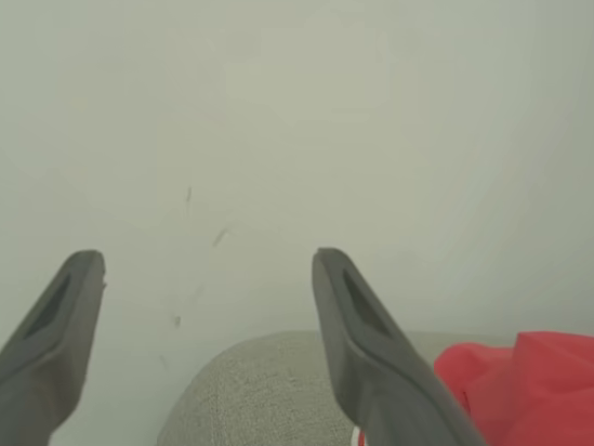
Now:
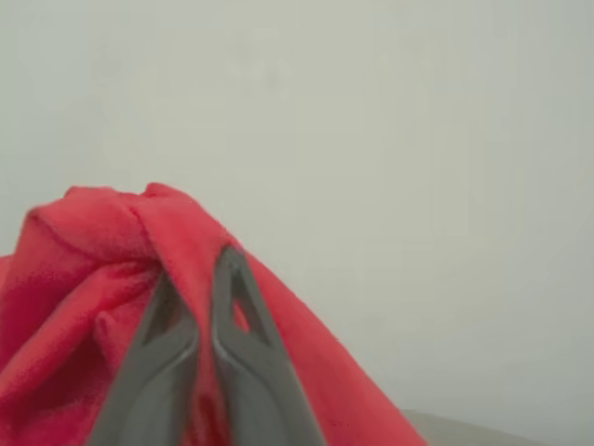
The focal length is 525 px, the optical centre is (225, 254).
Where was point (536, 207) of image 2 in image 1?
[392, 50]
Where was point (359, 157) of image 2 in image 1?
[164, 0]
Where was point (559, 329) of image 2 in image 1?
[433, 204]
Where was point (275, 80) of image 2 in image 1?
out of view
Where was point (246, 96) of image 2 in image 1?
out of view
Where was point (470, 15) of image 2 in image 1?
out of view
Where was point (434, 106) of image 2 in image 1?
out of view
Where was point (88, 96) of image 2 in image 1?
out of view
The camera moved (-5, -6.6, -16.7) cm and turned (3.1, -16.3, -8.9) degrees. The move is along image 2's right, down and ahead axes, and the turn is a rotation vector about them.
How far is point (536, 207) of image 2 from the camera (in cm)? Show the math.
Match in image 1: (392, 50)
Lens distortion: small
Without the rotation = (392, 50) rotated by (-3.1, 16.3, 8.9) degrees = (606, 98)
Parallax in y = 98 − 207 = -109 px
Pixels from centre = 98 − 254 = -156 px
Depth = (focal length × move down − pixels from centre × move ahead) / parallax = (525 × (-6.6) − (-156) × (-16.7)) / (-109) = (-3465 − 2605.2) / (-109) = -6070.2 / (-109) = 55.7 cm
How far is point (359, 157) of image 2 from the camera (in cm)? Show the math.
Match in image 1: (164, 0)
Lens distortion: small
Without the rotation = (164, 0) rotated by (-3.1, 16.3, 8.9) degrees = (352, 35)
Parallax in y = 35 − 157 = -122 px
Pixels from centre = 35 − 254 = -219 px
Depth = (focal length × move down − pixels from centre × move ahead) / parallax = (525 × (-6.6) − (-219) × (-16.7)) / (-122) = (-3465 − 3657.3) / (-122) = -7122.3 / (-122) = 58.4 cm
